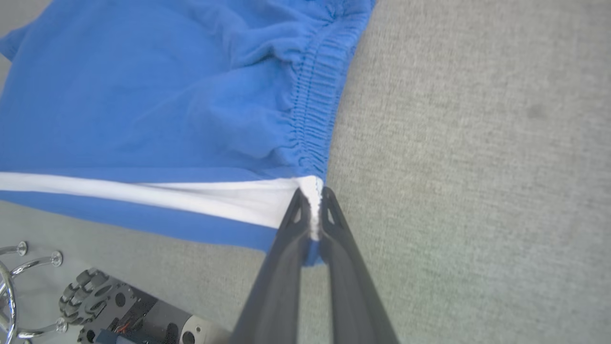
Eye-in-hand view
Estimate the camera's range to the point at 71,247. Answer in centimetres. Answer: Roughly 17.5cm from the viewpoint.
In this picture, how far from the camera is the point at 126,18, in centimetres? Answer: Around 15.8cm.
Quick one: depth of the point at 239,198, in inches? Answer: The point at 239,198 sits about 4.9in away.
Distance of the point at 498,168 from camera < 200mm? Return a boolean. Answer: true
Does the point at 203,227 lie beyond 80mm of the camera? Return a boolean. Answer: true
